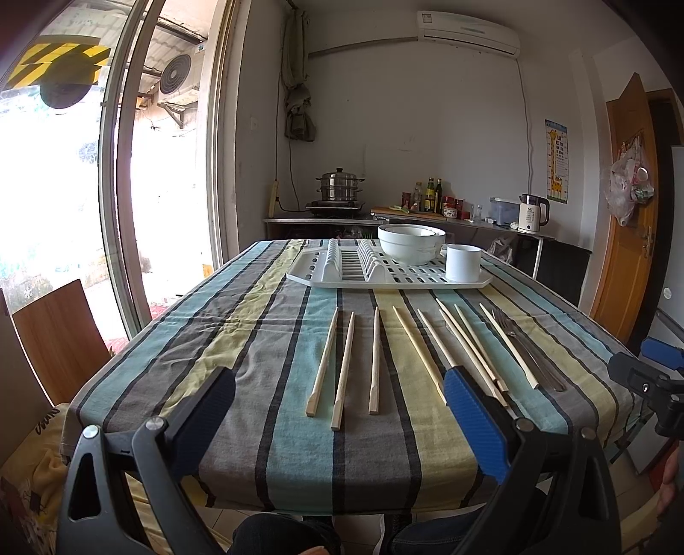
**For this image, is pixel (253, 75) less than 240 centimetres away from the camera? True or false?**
True

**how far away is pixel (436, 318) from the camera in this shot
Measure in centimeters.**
34.1

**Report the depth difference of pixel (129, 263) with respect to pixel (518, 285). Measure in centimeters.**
27.9

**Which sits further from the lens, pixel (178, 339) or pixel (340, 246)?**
pixel (340, 246)

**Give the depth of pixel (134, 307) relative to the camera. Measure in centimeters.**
80.0

